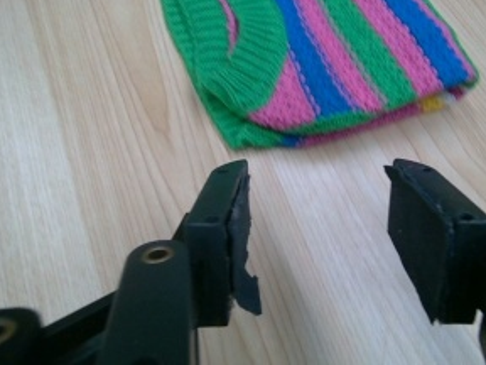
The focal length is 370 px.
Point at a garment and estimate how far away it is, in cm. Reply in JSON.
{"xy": [323, 54], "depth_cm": 17.4}
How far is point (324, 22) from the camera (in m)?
0.183
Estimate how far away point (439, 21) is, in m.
0.182
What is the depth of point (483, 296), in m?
0.074
